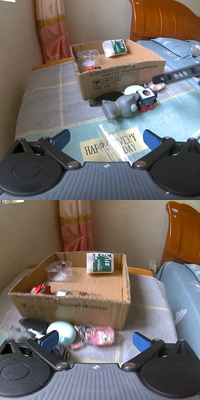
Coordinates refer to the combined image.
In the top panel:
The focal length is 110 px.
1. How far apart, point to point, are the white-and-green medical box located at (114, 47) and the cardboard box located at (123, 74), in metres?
It's about 0.197m.
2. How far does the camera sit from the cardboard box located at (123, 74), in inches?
Depth: 10.3in.
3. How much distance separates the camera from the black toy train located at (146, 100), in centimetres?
Its depth is about 21.8cm.
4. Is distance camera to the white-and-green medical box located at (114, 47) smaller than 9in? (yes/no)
no
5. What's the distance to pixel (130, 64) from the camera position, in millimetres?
Pixel (130, 64) sits about 250mm away.
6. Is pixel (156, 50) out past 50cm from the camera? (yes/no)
yes
